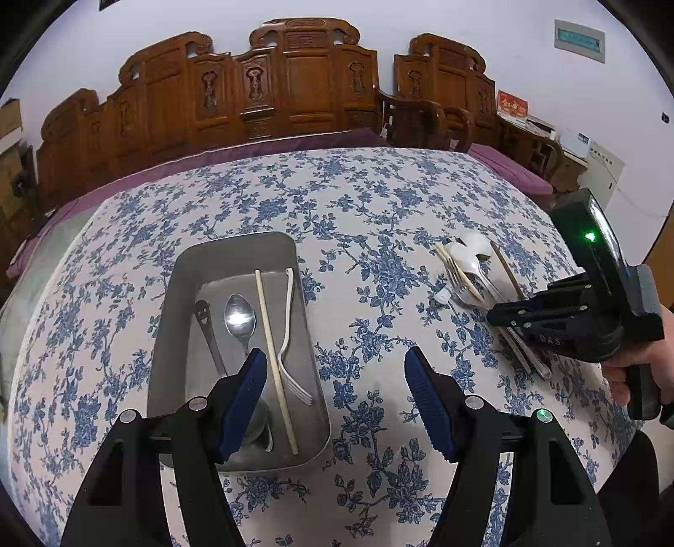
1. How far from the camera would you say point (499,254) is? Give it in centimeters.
About 31.9 centimeters.
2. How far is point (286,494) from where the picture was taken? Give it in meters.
About 0.137 meters.
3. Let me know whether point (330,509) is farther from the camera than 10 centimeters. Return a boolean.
True
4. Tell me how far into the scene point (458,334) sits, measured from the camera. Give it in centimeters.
About 23.3 centimeters.
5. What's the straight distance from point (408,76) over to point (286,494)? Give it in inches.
About 61.0 inches.
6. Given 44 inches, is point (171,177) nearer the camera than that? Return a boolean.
True
